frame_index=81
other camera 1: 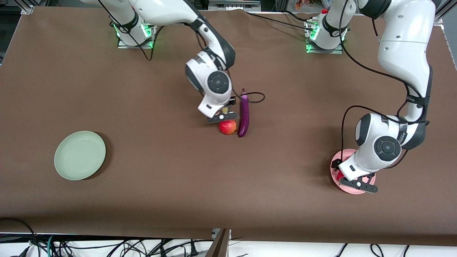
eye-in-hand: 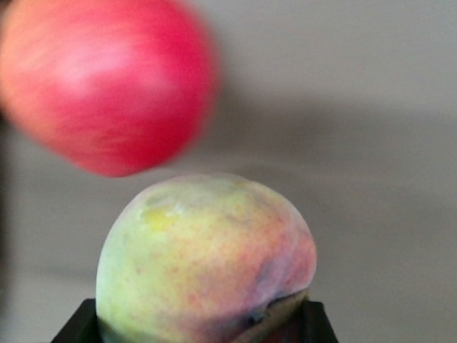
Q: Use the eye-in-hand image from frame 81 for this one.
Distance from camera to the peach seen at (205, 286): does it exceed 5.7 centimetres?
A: yes
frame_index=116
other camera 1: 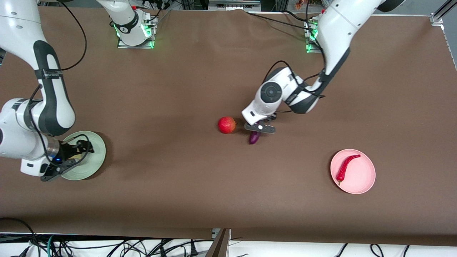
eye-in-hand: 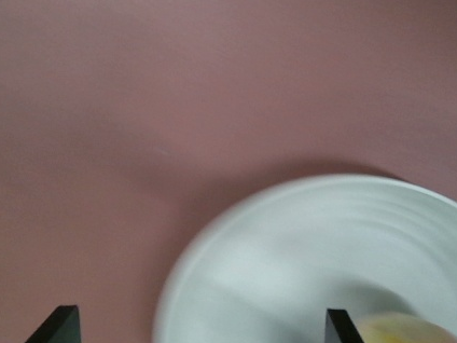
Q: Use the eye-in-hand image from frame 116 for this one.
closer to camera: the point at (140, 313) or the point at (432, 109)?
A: point at (432, 109)
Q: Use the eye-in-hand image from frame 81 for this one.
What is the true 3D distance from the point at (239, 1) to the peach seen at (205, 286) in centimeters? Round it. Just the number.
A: 13
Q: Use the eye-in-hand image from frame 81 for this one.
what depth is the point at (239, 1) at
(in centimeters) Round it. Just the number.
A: 19
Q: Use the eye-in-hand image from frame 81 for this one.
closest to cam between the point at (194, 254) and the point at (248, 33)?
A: point at (194, 254)
